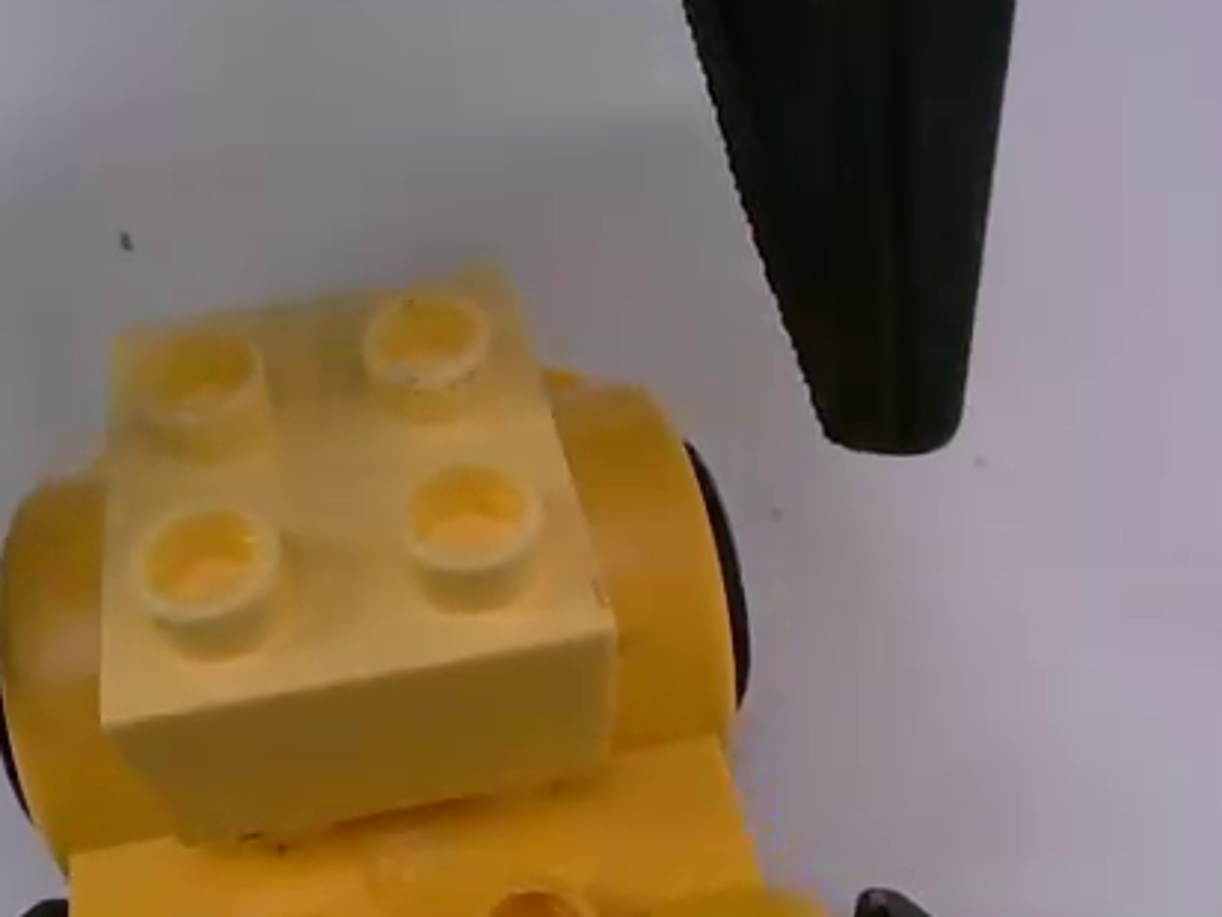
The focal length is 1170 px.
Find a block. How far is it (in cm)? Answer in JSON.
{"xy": [354, 600], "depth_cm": 7.6}
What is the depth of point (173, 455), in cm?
8.4
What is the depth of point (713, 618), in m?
0.090
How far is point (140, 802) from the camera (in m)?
0.087
